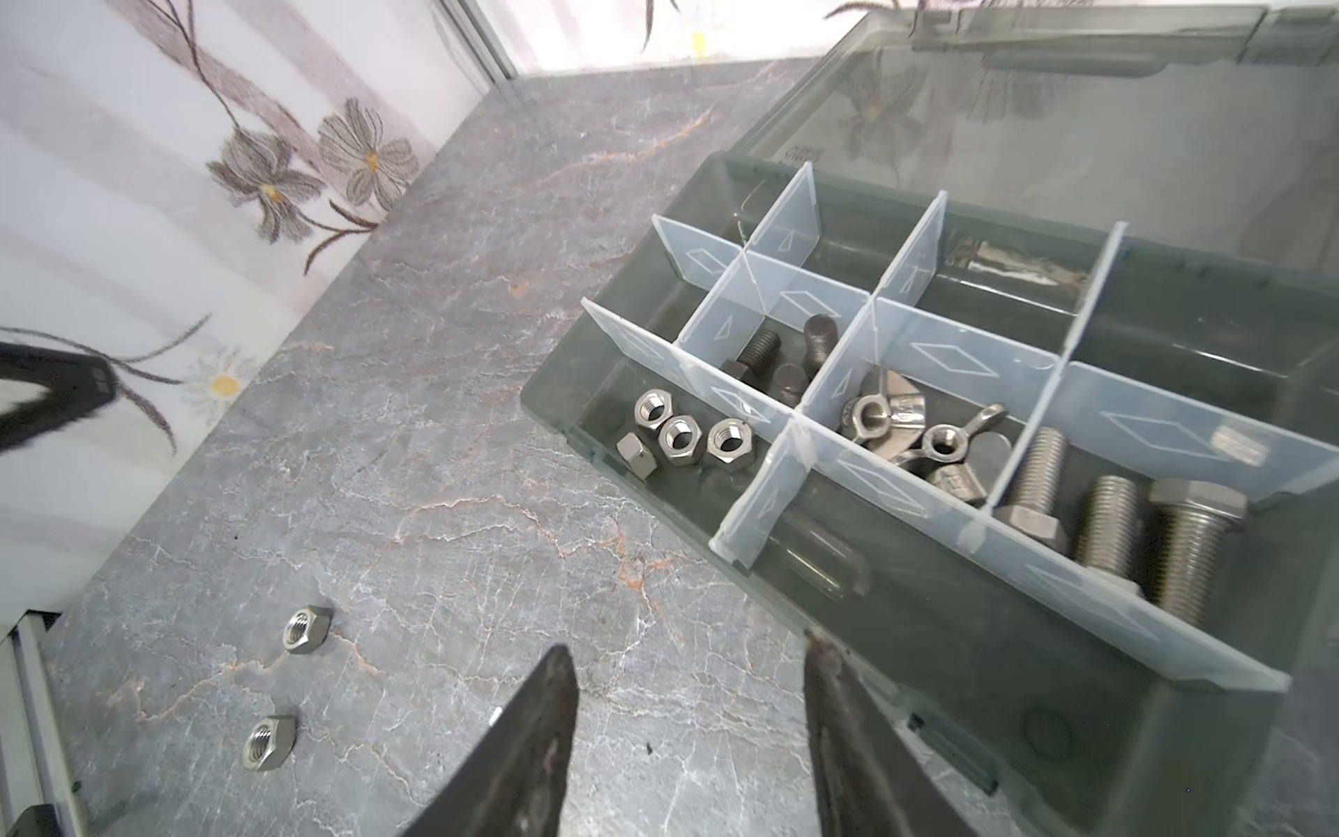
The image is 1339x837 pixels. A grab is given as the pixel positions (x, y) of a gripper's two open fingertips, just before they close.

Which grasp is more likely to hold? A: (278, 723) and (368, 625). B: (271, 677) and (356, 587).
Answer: B

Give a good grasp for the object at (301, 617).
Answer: [[296, 675], [330, 589]]

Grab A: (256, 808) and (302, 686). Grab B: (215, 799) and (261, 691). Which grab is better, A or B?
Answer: A

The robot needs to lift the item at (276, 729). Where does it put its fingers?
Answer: [[260, 797], [291, 693]]

